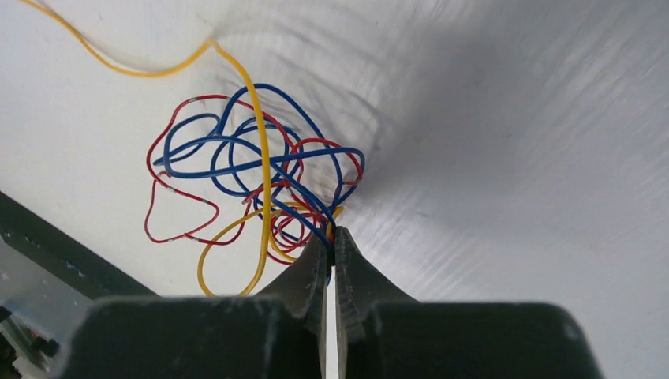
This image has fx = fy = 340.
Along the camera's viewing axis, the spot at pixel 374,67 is 0.12 meters out.
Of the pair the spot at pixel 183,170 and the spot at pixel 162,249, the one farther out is the spot at pixel 162,249.
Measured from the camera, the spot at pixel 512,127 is 0.11 meters away.
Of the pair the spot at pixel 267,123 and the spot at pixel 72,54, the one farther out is the spot at pixel 72,54.
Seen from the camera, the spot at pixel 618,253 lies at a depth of 0.12 meters.
